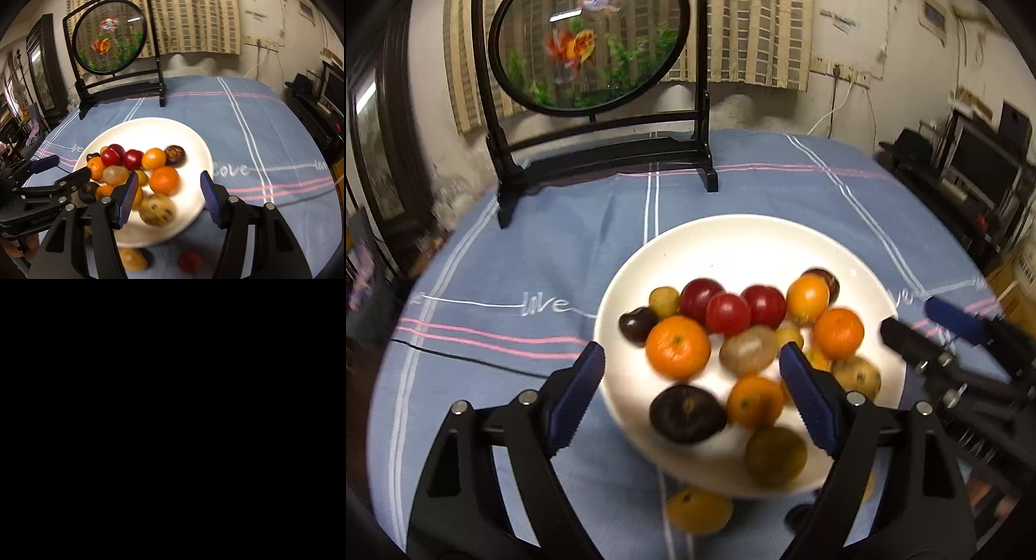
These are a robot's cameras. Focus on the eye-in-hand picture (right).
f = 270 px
Could you tell me whether the dimpled orange tangerine at (678, 347) would fit into a gap 7 cm wide? Yep
What distance separates the white plate at (734, 242) from the camera? Use a full sentence. By my estimate, the white plate at (734, 242) is 27.0 cm from the camera.
Which is further off, the fuzzy brown kiwi at (747, 349) or the blue tablecloth at (540, 242)? Use a full sentence. As for the fuzzy brown kiwi at (747, 349) and the blue tablecloth at (540, 242), the farther away is the blue tablecloth.
The dull olive round fruit at (777, 456) or the dimpled orange tangerine at (678, 347): which one is farther away from the camera? Use a full sentence. For the dull olive round fruit at (777, 456) versus the dimpled orange tangerine at (678, 347), the deeper object is the dimpled orange tangerine.
What's the distance between the white plate at (734, 242) and the dull olive round fruit at (777, 456)? Use a full sentence. Going straight from the white plate at (734, 242) to the dull olive round fruit at (777, 456) covers 20.6 cm.
